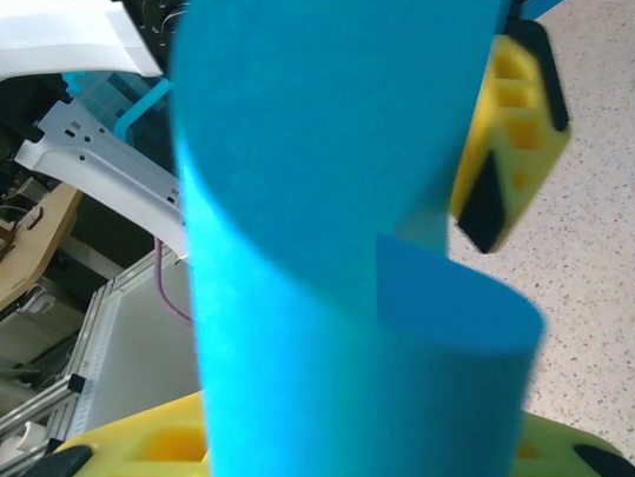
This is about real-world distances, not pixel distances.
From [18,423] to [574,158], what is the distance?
99.4cm

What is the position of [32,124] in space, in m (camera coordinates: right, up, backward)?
(-0.233, 0.093, -0.374)

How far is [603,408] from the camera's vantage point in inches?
12.67

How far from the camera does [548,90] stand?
0.135 meters

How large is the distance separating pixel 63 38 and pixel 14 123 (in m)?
0.123

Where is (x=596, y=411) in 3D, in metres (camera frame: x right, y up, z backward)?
(0.197, -0.122, -0.323)

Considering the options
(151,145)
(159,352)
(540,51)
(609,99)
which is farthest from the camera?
(159,352)

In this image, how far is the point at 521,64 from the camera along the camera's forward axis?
138mm

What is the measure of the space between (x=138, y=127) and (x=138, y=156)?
0.345 meters

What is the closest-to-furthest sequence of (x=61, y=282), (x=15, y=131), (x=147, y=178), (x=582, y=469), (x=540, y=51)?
(x=582, y=469) → (x=540, y=51) → (x=15, y=131) → (x=147, y=178) → (x=61, y=282)

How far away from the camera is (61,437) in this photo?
76.7cm

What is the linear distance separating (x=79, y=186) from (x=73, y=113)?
0.064 m

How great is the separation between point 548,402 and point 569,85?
1.187 feet

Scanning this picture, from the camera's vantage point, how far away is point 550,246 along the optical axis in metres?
0.416

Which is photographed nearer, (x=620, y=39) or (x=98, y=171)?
(x=98, y=171)

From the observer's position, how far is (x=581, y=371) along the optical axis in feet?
1.127

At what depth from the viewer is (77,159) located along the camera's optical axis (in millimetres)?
394

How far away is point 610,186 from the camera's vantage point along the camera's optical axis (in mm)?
413

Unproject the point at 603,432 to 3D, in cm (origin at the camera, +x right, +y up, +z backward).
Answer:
(19.6, -13.3, -31.4)

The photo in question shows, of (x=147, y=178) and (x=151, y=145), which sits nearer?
(x=147, y=178)

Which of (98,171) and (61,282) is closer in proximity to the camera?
(98,171)

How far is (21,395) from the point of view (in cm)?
198.6

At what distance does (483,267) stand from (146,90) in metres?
0.568
